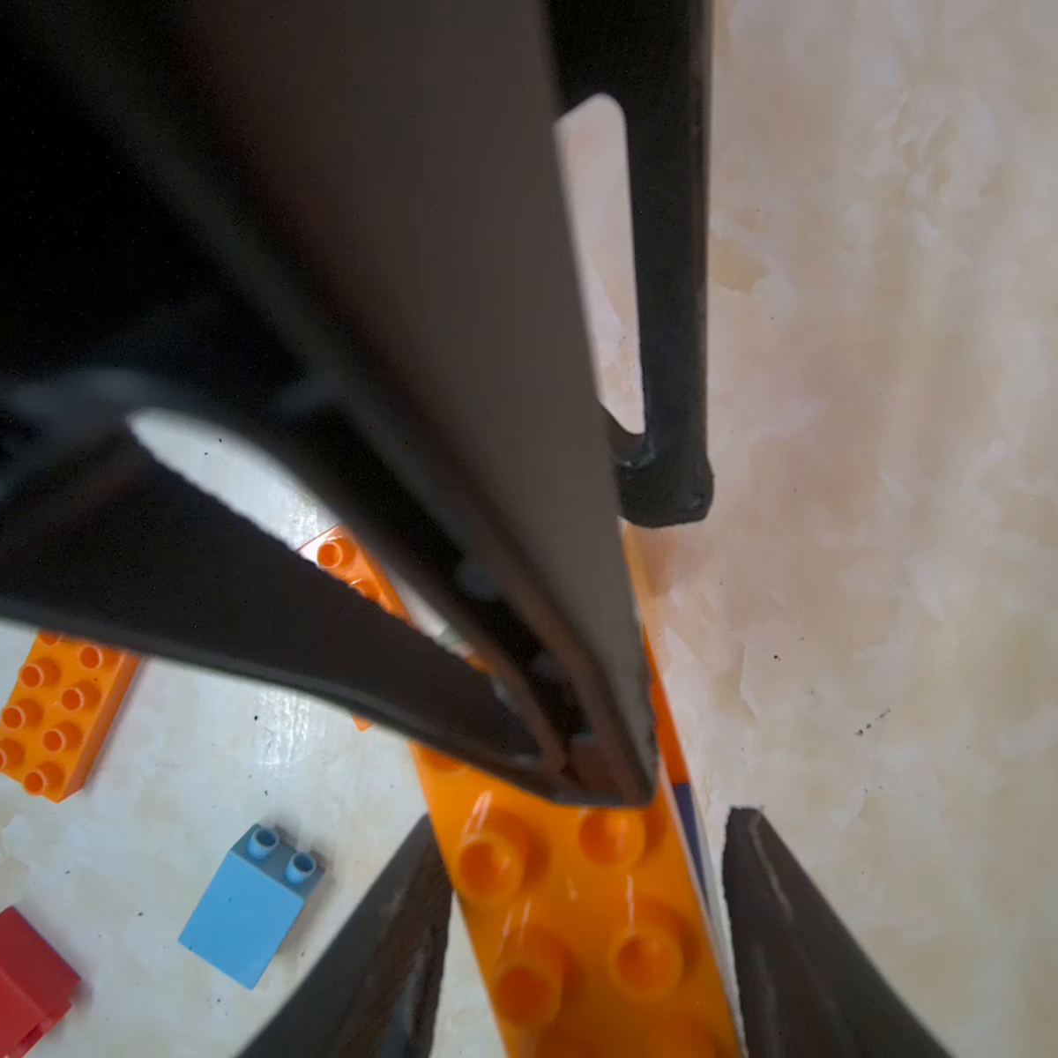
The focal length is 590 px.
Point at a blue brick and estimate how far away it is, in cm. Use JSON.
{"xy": [246, 912], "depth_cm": 20.9}
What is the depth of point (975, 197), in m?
0.20
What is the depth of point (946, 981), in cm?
22.4
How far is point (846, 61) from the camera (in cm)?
20.0
